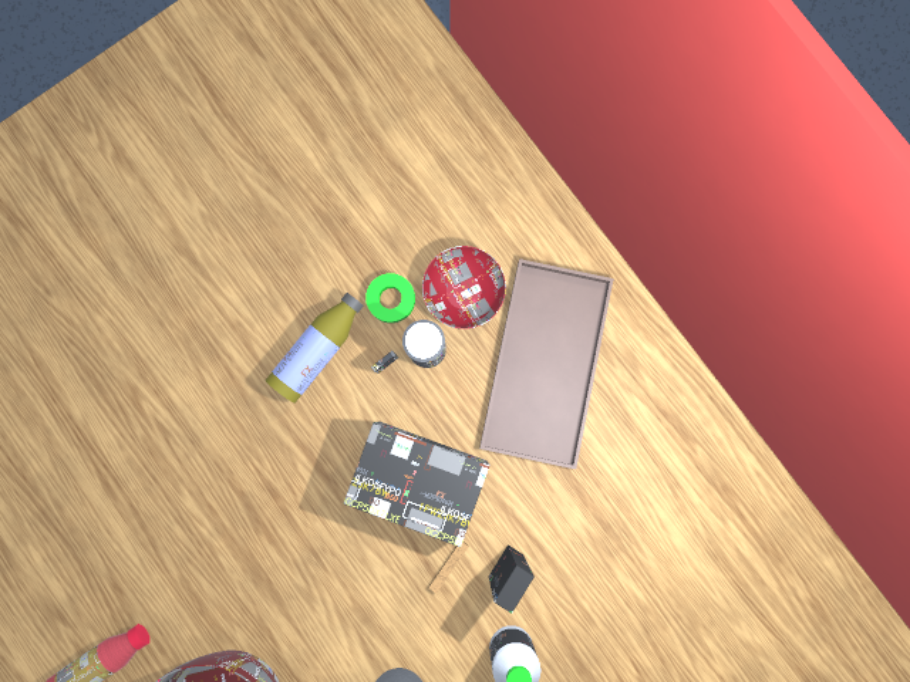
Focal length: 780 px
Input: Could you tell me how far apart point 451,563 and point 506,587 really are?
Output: 15.4 cm.
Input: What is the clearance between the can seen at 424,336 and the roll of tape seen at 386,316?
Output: 2.7 cm.
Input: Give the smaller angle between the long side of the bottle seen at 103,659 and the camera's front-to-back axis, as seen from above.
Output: 55°.
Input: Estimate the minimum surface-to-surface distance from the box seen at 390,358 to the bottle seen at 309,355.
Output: 5.3 cm.
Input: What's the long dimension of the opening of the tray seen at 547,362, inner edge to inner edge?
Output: 25.9 cm.
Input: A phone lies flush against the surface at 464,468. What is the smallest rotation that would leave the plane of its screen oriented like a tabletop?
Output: 0°.
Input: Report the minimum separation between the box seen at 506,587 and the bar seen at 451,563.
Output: 4.5 cm.
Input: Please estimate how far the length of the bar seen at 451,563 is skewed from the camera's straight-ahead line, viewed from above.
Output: 35°.
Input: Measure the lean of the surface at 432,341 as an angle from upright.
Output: 89°.
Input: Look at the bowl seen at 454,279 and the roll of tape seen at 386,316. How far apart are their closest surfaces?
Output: 1.8 cm.
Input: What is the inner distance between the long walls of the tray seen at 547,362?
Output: 12.4 cm.
